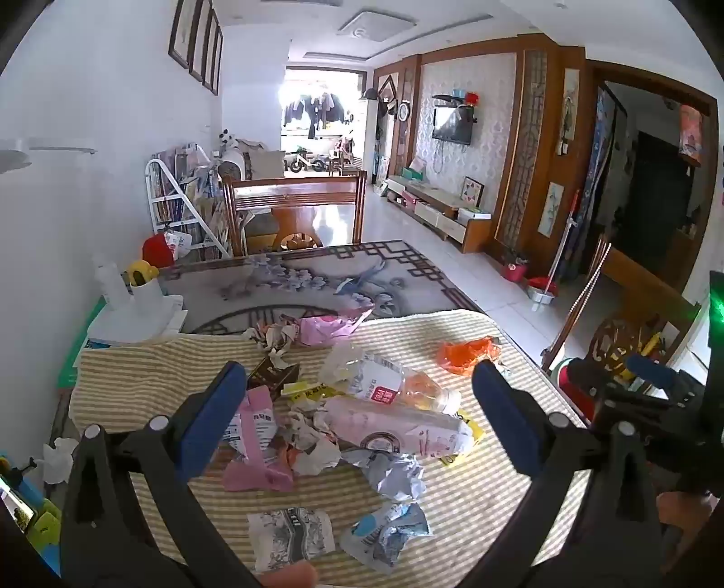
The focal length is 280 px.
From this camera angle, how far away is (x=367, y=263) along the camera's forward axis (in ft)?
2.353

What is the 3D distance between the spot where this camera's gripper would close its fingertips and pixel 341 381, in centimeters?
17.7

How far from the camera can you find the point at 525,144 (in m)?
1.979

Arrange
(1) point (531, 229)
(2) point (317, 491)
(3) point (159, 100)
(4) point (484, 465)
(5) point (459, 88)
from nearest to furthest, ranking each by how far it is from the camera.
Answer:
(2) point (317, 491) < (4) point (484, 465) < (3) point (159, 100) < (1) point (531, 229) < (5) point (459, 88)

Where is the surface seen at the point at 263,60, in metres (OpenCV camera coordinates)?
(-1.165, -2.697, 2.404)

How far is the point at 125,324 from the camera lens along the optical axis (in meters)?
0.379

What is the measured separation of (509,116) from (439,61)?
1.531 m

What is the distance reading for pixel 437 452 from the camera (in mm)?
230

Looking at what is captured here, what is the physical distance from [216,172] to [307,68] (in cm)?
398.7

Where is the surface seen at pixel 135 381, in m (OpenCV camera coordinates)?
(-0.329, 0.144, 0.291)

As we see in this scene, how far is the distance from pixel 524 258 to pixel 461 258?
2.062 ft

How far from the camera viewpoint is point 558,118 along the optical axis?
1.609 metres

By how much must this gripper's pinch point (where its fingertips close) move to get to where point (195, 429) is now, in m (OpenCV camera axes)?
(-0.050, 0.010, -0.065)

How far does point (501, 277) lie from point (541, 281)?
391 millimetres

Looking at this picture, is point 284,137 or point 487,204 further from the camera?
point 284,137

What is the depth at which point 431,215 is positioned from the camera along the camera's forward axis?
3.035 meters

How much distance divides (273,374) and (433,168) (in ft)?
12.035

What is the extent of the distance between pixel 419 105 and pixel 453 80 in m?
0.830

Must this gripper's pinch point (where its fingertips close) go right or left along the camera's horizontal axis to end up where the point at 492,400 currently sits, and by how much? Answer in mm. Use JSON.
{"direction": "right", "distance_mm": 48}

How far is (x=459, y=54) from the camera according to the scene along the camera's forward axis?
7.802 feet

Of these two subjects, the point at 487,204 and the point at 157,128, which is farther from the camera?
the point at 487,204

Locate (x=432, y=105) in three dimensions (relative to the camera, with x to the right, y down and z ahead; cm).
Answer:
(98.7, -242.5, 313.3)

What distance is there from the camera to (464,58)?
2.333 meters

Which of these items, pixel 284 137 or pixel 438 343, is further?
pixel 284 137

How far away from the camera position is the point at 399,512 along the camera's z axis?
0.209 meters

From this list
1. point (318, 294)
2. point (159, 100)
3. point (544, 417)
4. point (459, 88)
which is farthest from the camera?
point (459, 88)

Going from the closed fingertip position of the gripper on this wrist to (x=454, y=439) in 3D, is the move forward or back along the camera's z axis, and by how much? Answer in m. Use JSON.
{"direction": "forward", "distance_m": 0.101}
